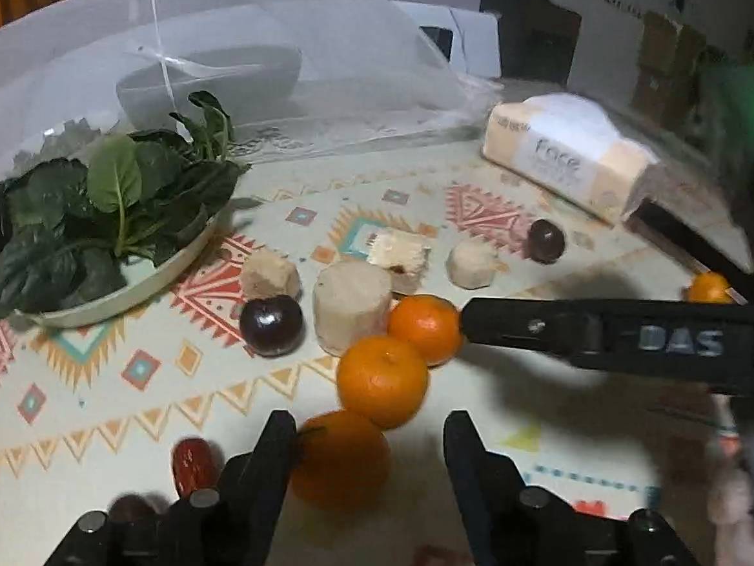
<question>Which half of the photo should I crop off to keep the red date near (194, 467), right or left?</question>
<answer>Right.</answer>
<question>After rotating the image 180 degrees, would the red date be shown lower than the tangerine near (381, 377)?</question>
<answer>No.</answer>
<question>After the wrist spins the camera half a turn around its viewing axis, where would the red date be relative to the tangerine near (381, 377): right or left?</question>
<answer>Right.</answer>
<question>For a loop over y counting down from height-1 in top-left-origin pixel coordinates, which is reached first, the dark round fruit near (270, 324) or the red date?</question>
<answer>The red date.</answer>
